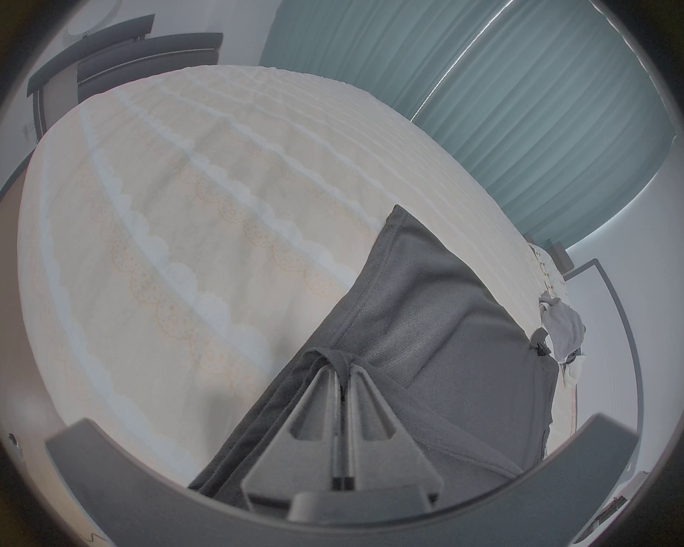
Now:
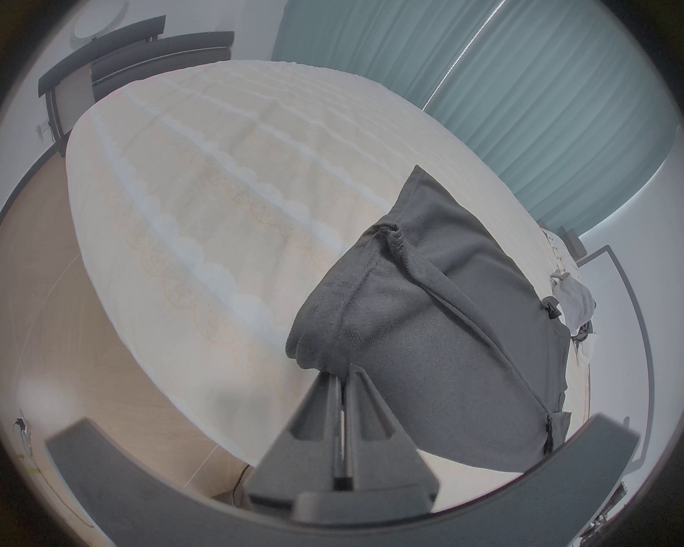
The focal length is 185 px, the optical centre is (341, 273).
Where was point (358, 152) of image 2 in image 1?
[320, 186]
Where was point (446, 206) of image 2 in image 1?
[432, 261]
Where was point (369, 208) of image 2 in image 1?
[319, 281]
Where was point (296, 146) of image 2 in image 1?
[233, 187]
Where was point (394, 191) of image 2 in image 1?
[361, 242]
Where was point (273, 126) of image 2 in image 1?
[210, 156]
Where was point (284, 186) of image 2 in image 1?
[201, 261]
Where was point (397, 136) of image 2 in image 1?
[377, 155]
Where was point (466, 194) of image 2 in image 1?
[454, 225]
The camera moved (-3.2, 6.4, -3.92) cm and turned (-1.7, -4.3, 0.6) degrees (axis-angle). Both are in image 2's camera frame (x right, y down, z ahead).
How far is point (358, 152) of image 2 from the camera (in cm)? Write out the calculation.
Match in image 1: (320, 186)
Lens distortion: too large to triangulate
Depth by eye ≈ 21.4 cm
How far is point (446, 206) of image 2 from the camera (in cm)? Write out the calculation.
Match in image 1: (432, 261)
Lens distortion: too large to triangulate
Depth by eye ≈ 21.5 cm
